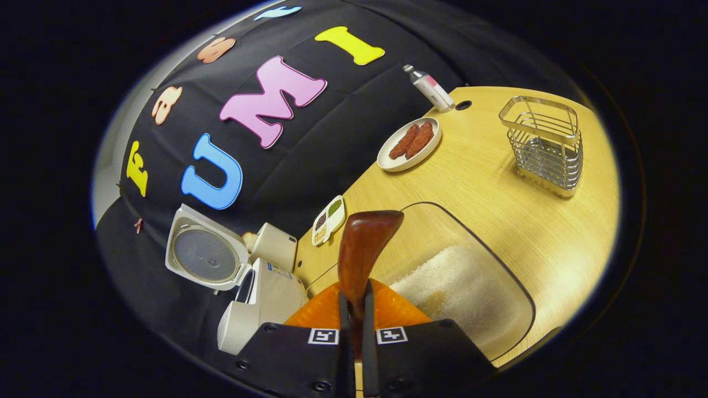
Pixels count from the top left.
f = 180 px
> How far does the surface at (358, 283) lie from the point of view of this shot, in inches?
Somewhere near 4.0 in.
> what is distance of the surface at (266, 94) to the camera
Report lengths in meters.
0.468 m from the camera.
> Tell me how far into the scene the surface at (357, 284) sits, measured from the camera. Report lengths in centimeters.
10.1 cm.
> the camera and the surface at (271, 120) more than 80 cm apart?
No.
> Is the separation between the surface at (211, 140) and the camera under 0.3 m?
No.
